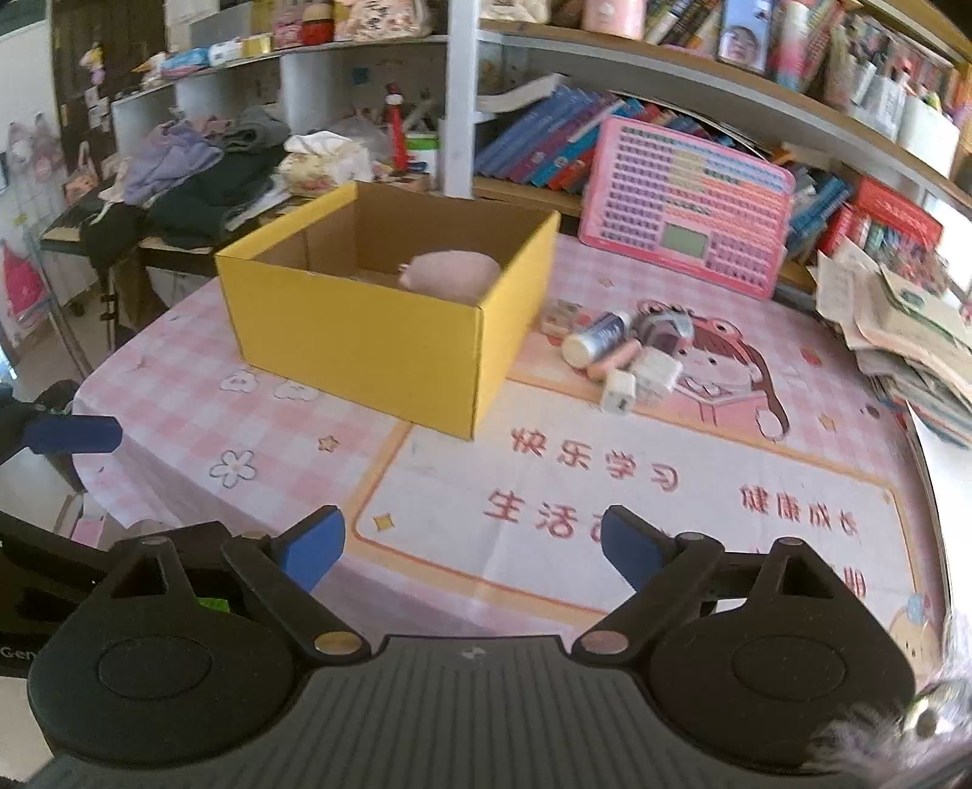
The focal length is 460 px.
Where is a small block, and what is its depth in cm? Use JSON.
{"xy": [559, 315], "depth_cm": 45.5}
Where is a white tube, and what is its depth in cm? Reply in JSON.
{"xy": [598, 336], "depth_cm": 40.5}
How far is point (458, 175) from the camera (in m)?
0.668
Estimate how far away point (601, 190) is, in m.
0.599
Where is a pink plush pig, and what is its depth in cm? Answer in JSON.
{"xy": [453, 273], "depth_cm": 40.1}
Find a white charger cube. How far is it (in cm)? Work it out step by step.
Location: (618, 389)
Edge pixels: (615, 412), (624, 370)
Size in pixels = √((624 - 615)² + (412 - 370)²) = 43 px
Real size ≈ 3.6 cm
Depth = focal length × real size / size in pixels = 460 × 3.6 / 43 = 38.5 cm
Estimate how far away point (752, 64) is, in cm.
41.2
